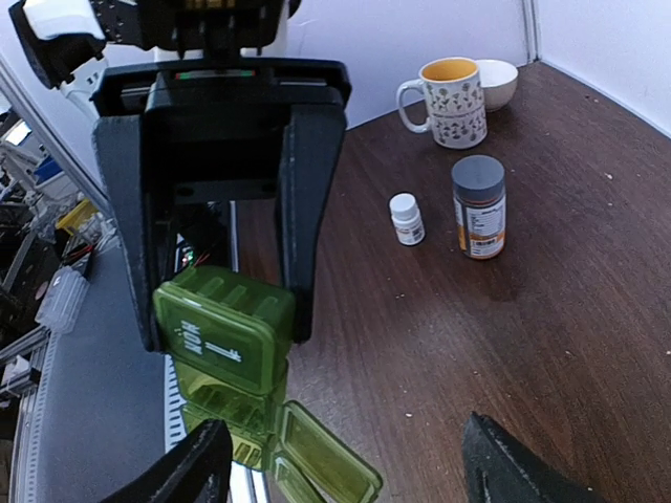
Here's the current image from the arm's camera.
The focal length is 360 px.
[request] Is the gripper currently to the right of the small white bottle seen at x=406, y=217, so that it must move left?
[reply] No
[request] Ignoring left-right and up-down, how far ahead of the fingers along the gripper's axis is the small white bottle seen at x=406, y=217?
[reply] Around 31.0 cm forward.
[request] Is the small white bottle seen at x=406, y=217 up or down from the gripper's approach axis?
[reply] Shift down.
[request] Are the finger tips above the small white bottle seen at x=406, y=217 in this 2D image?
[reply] No.
